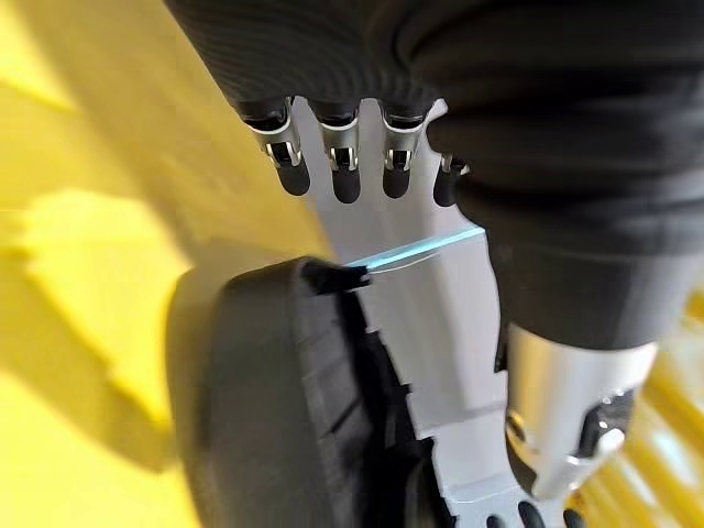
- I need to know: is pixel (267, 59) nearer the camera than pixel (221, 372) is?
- Yes
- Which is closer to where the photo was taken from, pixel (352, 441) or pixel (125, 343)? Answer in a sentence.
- When pixel (352, 441) and pixel (125, 343) are compared by distance to the camera, the closer is pixel (125, 343).
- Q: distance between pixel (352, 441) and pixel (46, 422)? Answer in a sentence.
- distance from pixel (352, 441) to pixel (46, 422) is roughly 13.0 cm
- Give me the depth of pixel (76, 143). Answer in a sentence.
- The distance from the camera to pixel (76, 143) is 11.4 cm.
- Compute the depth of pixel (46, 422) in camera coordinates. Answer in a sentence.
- The picture puts pixel (46, 422) at a depth of 8.0 cm.
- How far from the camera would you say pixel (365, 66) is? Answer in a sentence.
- From the viewpoint of this photo, pixel (365, 66) is 6.9 cm away.
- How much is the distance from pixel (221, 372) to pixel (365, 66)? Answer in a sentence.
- The actual distance between pixel (221, 372) and pixel (365, 66) is close to 10.3 cm.
